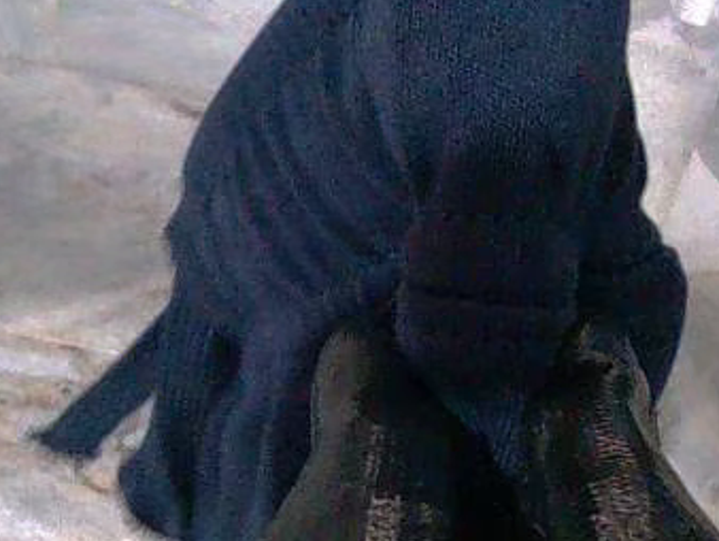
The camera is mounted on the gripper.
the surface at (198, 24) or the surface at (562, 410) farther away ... The surface at (198, 24).
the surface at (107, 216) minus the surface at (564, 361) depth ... 78.8 cm.
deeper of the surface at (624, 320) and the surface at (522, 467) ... The surface at (624, 320).
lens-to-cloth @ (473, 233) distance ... 7.6 cm.
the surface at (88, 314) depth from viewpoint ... 81.1 cm.
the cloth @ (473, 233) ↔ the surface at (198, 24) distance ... 98.9 cm.
